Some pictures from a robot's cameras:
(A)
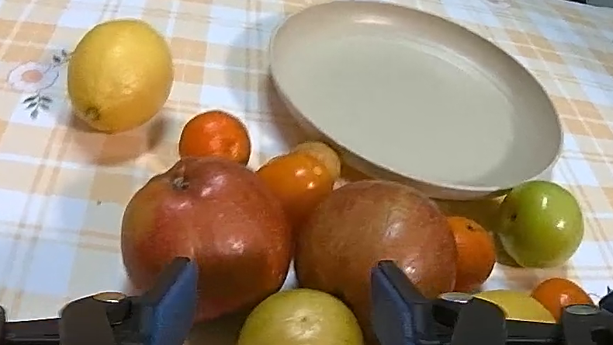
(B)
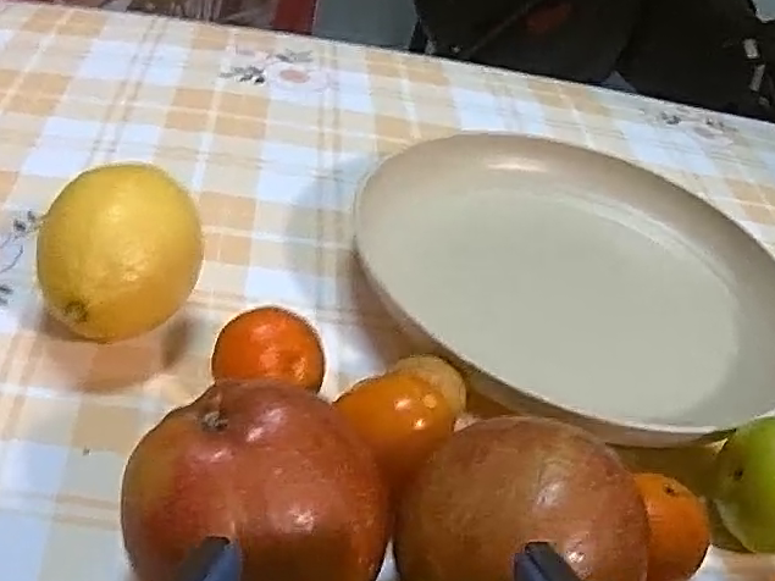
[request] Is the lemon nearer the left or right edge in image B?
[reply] Left
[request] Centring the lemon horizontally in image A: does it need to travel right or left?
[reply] Right
